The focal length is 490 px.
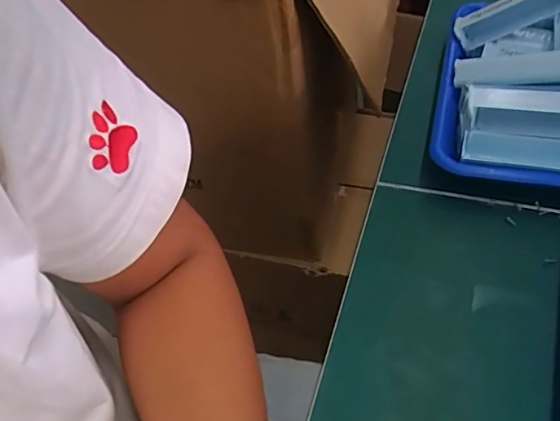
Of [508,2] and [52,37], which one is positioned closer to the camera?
[52,37]

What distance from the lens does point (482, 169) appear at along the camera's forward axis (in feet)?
1.18

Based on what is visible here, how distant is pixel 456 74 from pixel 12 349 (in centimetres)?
38.3

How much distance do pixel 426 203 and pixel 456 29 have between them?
0.631ft

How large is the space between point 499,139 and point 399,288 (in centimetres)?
14.3

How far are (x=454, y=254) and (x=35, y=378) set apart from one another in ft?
0.90

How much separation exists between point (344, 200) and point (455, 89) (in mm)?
404

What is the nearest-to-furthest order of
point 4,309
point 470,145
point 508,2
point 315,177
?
point 4,309
point 470,145
point 508,2
point 315,177

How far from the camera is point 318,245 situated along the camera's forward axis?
0.70 m

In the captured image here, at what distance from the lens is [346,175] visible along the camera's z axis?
2.645 feet

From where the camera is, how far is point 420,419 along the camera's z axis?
28.0 centimetres

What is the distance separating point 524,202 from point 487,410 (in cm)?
16.5

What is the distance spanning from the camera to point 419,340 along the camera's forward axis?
0.32m

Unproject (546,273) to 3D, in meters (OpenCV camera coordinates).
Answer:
(0.185, 0.044, 0.326)

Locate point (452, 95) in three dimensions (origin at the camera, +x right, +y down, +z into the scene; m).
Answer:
(0.157, -0.105, 0.440)

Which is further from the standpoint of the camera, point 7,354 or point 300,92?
point 300,92

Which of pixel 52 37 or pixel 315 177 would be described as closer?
pixel 52 37

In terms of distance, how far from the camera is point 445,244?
36.0 centimetres

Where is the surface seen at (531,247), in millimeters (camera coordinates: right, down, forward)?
(180, 27, 339)

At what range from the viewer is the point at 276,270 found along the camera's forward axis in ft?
2.89

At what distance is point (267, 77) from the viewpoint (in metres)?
0.47

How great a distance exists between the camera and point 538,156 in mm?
372

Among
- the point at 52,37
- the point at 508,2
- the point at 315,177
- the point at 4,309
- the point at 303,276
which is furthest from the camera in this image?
the point at 303,276
